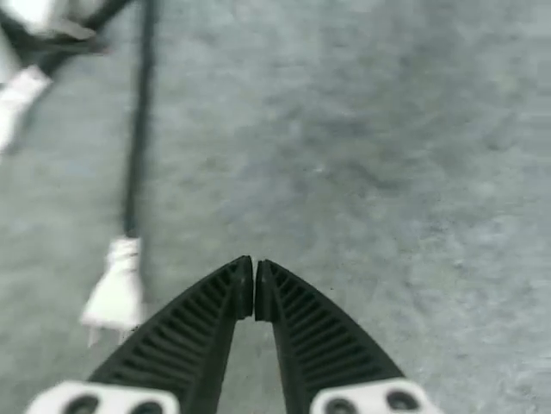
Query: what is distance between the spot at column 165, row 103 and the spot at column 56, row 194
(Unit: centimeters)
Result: ~6.2cm
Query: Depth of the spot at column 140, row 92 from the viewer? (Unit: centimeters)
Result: ~16.5cm
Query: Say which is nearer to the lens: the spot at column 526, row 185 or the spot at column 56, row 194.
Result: the spot at column 56, row 194
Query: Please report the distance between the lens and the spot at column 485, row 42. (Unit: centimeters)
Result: ~18.0cm
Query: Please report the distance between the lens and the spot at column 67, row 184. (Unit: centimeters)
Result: ~16.9cm
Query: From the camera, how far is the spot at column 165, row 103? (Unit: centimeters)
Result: ~16.7cm
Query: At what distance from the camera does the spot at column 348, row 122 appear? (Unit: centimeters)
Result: ~17.9cm
